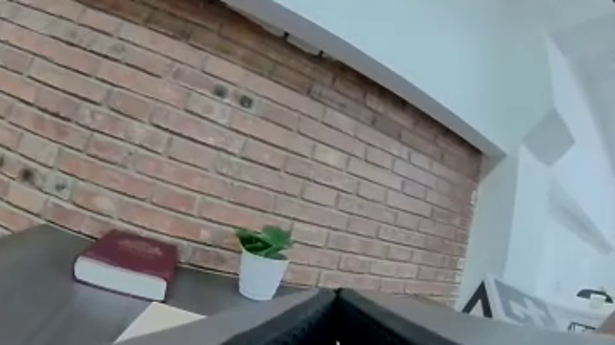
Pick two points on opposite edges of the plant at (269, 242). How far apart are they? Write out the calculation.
Actual span ≈ 12.0 cm
Opposite edges: (239, 242), (291, 242)
Span in pixels = 291 - 239 = 52 px
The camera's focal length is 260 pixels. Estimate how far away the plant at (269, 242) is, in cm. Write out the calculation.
Distance from the camera = focal length · actual span / span in pixels = 260 · 12.0 / 52 = 60.0 cm
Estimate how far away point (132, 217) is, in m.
0.520
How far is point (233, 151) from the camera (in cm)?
65.1
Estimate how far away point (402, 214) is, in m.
0.925
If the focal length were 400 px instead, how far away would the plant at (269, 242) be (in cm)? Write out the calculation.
Distance from the camera = focal length · actual span / span in pixels = 400 · 12.0 / 52 = 92.3 cm
